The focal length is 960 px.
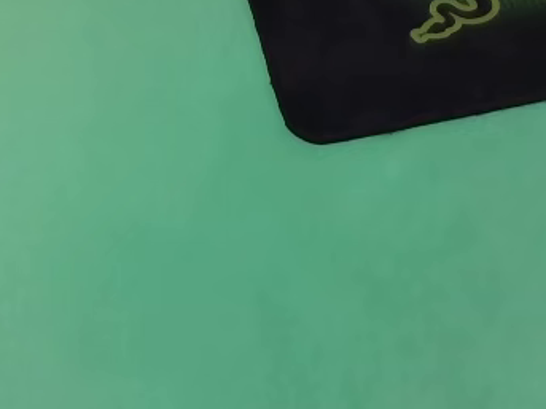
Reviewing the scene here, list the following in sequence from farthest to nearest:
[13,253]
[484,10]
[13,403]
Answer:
1. [484,10]
2. [13,253]
3. [13,403]

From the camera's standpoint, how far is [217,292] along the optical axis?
40.2 centimetres

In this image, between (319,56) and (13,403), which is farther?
(319,56)

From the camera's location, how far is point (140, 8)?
50.1cm

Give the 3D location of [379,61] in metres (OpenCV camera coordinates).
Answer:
(0.052, -0.070, 0.478)

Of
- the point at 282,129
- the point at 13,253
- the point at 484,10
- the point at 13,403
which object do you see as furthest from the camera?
the point at 484,10

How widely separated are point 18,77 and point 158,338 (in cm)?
16.2

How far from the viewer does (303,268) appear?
41.0 centimetres

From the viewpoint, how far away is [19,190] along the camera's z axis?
1.414 ft

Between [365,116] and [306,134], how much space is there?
30 mm

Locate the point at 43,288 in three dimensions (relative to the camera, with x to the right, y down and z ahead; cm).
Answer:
(-9.6, 3.5, 40.1)

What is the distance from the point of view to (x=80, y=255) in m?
0.411

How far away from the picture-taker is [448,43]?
0.485 m

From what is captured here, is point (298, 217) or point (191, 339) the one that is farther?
point (298, 217)

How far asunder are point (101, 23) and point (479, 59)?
0.190m

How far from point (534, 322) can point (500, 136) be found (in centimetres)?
9.9

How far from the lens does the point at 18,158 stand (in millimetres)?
441

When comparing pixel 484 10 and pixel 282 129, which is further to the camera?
pixel 484 10

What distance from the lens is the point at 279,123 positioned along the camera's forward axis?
1.501 ft

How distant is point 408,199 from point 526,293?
6.6 cm

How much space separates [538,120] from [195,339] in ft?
0.645

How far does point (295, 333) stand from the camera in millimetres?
391

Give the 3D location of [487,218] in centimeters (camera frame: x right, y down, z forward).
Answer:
(9.4, 0.6, 42.7)
